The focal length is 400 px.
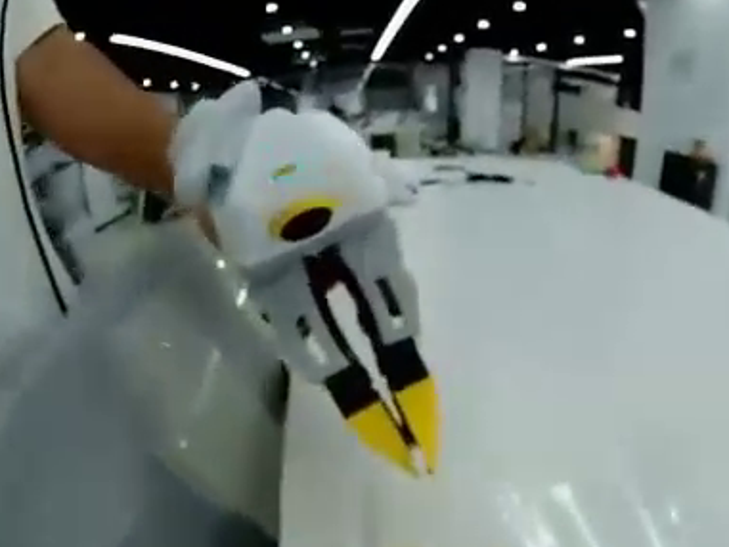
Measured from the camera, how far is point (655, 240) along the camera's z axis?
550 mm

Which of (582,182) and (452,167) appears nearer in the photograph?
(582,182)

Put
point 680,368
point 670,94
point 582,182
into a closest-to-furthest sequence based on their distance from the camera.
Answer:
1. point 680,368
2. point 582,182
3. point 670,94

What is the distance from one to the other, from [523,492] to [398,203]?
0.606 meters

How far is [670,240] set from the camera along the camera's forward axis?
1.803ft

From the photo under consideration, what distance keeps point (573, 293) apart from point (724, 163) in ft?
8.000

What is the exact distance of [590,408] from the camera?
0.261 metres

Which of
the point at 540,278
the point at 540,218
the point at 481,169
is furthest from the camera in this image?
the point at 481,169

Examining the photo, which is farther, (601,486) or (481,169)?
(481,169)

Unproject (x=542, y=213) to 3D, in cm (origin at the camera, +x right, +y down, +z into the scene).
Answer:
(30.8, -11.7, 66.8)

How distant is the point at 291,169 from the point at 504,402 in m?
0.226

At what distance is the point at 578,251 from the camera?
1.689 feet

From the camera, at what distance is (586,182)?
885 mm

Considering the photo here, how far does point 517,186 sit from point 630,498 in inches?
29.92

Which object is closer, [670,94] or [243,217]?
[243,217]

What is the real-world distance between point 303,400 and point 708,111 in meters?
2.815

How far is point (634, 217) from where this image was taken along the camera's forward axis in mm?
656

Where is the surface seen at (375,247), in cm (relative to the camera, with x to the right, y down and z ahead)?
(0.6, -1.4, 22.1)

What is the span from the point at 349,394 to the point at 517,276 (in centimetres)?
31.6

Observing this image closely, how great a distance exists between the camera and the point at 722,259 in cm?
48.2

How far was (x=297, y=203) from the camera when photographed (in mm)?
177

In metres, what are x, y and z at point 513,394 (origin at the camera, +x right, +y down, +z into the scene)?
(0.115, 0.093, 0.288)

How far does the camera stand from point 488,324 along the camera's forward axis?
37.7 centimetres
